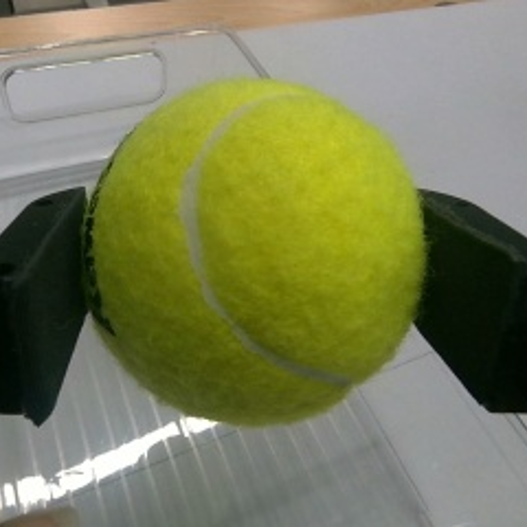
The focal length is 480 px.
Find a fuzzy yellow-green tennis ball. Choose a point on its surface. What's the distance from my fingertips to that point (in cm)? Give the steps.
Where the fingertips would meet: pixel (236, 243), depth ≈ 10.8 cm
Fuzzy yellow-green tennis ball: pixel (255, 249), depth ≈ 7.8 cm
Ahead = object depth - fingertip depth = 7.8 - 10.8 = -3.0 cm
Right of the fingertips ≈ 0.2 cm
Down from the fingertips ≈ 0.2 cm
Total distance = sqrt(ahead^2 + right^2 + down^2) = sqrt((-3.0)^2 + 0.2^2 + 0.2^2) = 3.0 cm
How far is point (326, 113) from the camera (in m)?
0.09
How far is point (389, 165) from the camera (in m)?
0.09
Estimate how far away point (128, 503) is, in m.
0.18
